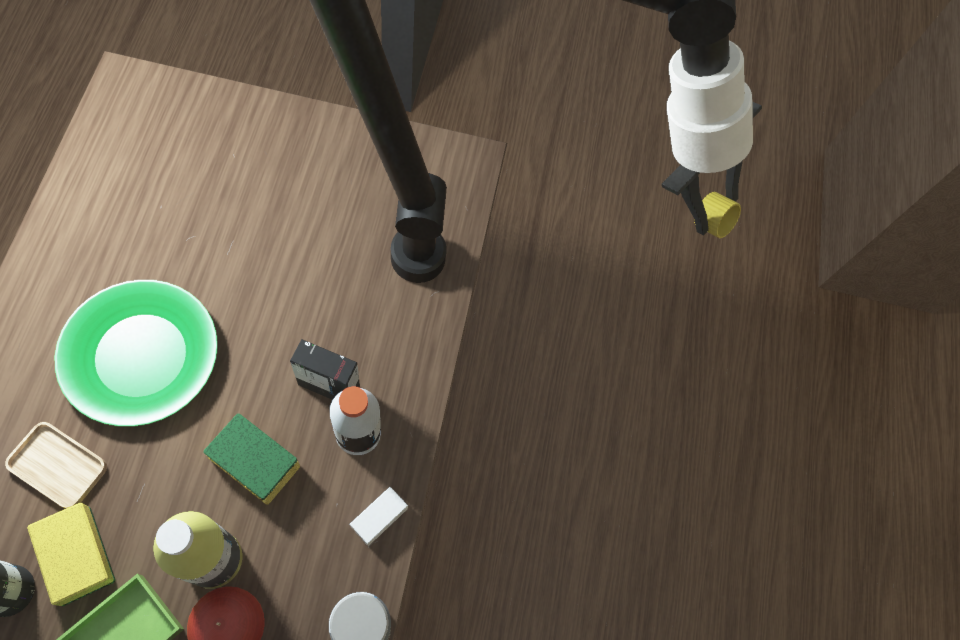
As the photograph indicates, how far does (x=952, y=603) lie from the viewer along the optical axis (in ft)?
5.791

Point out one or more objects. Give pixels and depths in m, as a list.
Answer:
- bottle (356, 420): 0.880 m
- box (323, 370): 0.922 m

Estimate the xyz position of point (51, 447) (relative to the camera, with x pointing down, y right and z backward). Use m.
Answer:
(0.145, -0.489, -0.947)

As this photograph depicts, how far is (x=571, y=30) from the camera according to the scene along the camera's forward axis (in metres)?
2.256

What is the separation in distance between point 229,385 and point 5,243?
3.888ft

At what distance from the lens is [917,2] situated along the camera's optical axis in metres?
2.420

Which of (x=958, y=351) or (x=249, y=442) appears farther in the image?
(x=958, y=351)

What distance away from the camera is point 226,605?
842 millimetres

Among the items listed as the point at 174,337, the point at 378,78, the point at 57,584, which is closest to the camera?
the point at 378,78

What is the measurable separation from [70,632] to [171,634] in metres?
0.103

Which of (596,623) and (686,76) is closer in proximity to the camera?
(686,76)

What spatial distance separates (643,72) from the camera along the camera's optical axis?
87.60 inches

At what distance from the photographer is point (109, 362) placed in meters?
0.990

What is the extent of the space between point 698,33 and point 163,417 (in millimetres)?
700

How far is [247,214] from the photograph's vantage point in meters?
1.086

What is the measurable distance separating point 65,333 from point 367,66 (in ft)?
1.746

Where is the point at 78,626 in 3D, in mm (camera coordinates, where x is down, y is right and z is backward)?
(320, -419, -867)

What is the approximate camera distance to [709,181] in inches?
83.19
